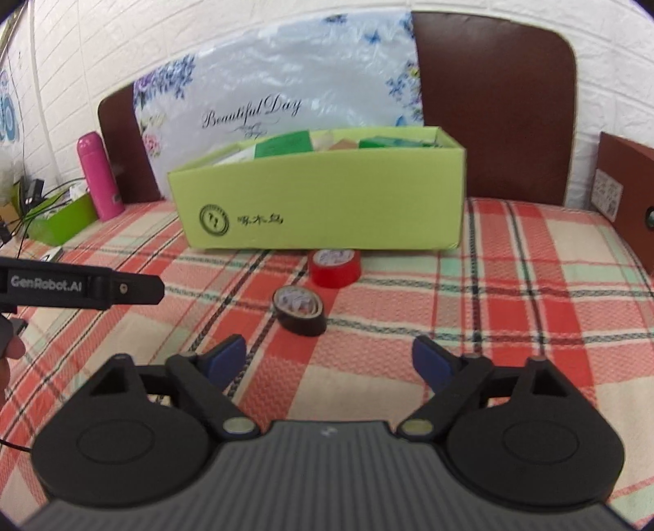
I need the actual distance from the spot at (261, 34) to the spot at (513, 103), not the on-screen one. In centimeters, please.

About 33.7 cm.

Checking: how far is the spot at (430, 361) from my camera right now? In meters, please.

It's about 0.110 m away.

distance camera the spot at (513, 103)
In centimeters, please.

Somewhere near 27.9 cm.

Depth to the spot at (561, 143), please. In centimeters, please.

It's about 28.0 cm away.

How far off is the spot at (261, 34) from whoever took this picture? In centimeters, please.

31.7 cm, roughly.

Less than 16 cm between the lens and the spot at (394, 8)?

No

